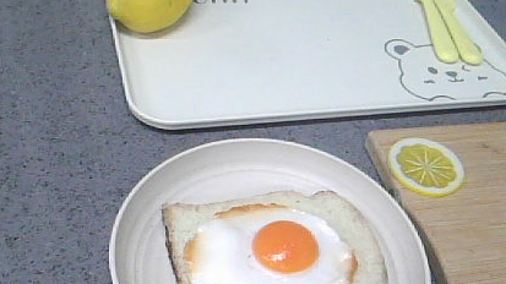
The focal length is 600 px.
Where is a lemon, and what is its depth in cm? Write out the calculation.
Pixel: (424, 165)
Endpoints: (391, 149), (460, 184)
Size in the image = sqrt((460 - 391)**2 + (184 - 149)**2) = 77 px
True size ~ 5.9 cm
Depth = focal length * true size / size in the image = 600 * 5.9 / 77 = 46.0 cm
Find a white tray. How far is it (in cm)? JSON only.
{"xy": [302, 34], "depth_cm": 58.9}
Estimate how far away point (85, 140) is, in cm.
44.7
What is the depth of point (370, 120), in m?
0.518
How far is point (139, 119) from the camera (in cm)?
46.5
